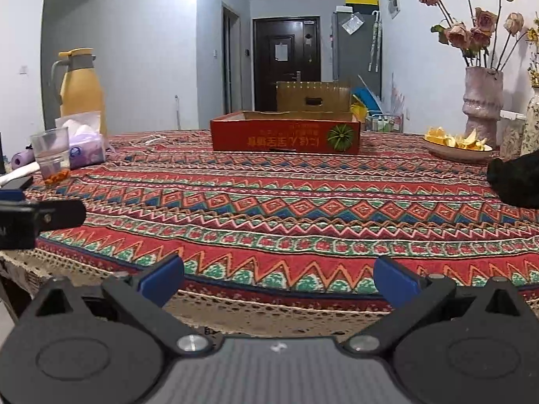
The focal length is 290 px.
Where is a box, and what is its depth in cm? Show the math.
Location: (244, 131)
Opposite edges: (210, 129), (359, 133)
Apparent size = √((359 - 210)² + (133 - 129)²) = 149 px
True size ≈ 31.4 cm
Distance from the camera = focal length · true size / apparent size = 290 · 31.4 / 149 = 61.1 cm
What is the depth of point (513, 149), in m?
0.523
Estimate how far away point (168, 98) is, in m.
2.908
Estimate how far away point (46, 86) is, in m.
3.099
